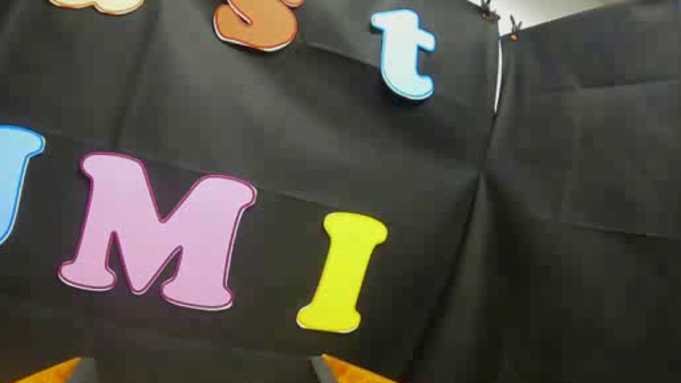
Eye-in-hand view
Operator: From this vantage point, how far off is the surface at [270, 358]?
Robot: 84.5 cm.
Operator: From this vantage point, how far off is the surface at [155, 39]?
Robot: 80.1 cm.
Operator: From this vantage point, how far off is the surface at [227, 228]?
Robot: 82.9 cm.
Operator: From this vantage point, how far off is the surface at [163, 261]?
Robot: 77.6 cm.
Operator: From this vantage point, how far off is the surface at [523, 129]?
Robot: 106.4 cm.
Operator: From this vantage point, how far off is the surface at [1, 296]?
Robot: 63.7 cm.
